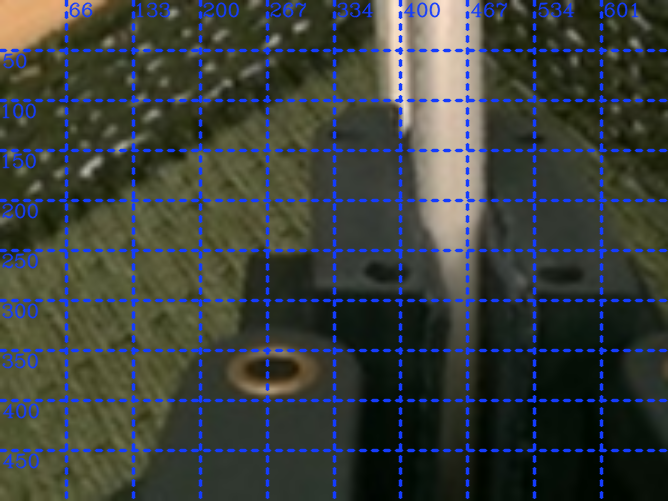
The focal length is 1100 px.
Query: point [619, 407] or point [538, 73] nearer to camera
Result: point [619, 407]
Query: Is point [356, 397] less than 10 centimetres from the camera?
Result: yep
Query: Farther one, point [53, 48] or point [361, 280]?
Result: point [53, 48]
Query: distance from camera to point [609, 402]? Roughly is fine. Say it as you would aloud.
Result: eight centimetres
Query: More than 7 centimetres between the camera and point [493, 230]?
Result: yep
